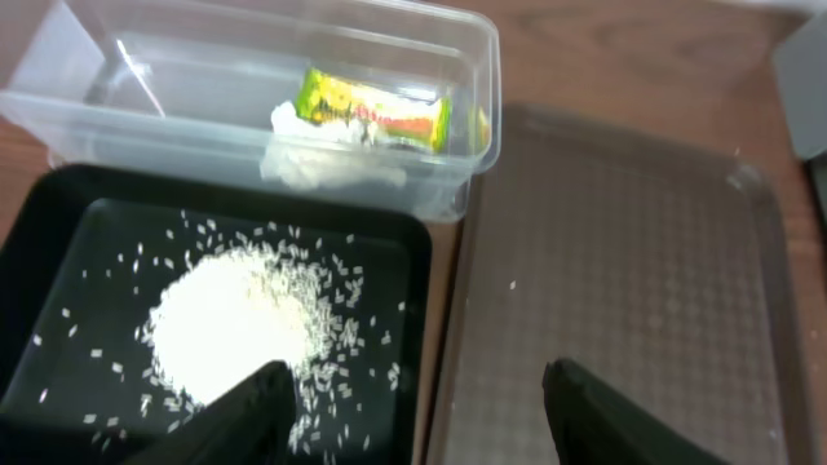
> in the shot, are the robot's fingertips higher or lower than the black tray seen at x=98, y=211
Lower.
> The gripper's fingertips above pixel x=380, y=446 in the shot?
Yes.
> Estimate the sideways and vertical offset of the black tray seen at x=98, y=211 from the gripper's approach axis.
Left by 9.4 in and down by 2.0 in.
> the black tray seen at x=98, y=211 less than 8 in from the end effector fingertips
No.
